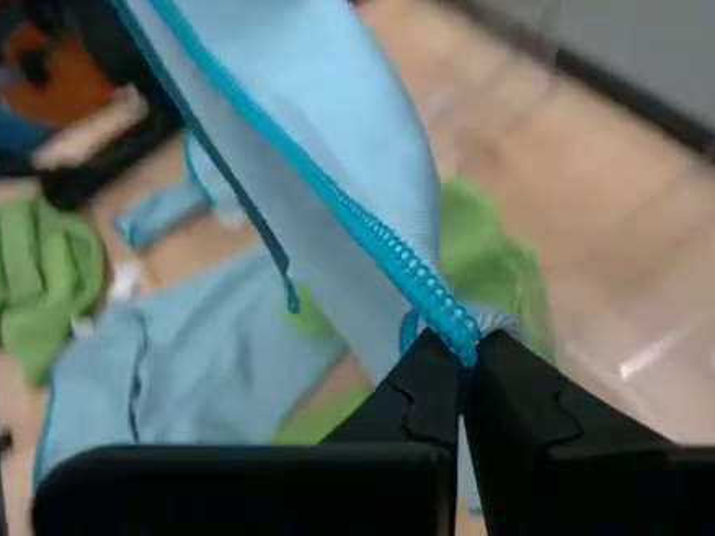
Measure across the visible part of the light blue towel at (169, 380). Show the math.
True span ≈ 28.0 cm
Edge pixels: (45, 429), (297, 331)
Apparent span = √((297 - 45)² + (429 - 331)²) = 270 px
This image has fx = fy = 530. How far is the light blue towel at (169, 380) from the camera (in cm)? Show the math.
Depth = focal length × true span / apparent span = 530 × 28.0 / 270 = 55.0 cm
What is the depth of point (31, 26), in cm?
192.5
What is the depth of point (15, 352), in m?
0.575
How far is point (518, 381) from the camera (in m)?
0.074
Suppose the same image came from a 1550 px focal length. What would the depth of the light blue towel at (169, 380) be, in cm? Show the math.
Depth = focal length × true span / apparent span = 1550 × 28.0 / 270 = 160.7 cm
